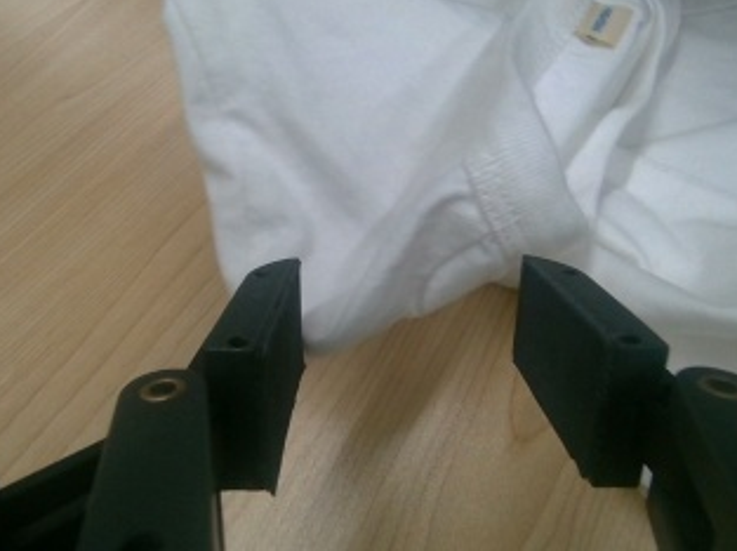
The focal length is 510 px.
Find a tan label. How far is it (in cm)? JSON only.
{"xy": [601, 27], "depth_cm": 17.0}
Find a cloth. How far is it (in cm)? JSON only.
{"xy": [436, 137], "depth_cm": 12.0}
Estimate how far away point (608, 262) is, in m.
0.149
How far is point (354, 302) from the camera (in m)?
0.109
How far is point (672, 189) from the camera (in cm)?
16.8
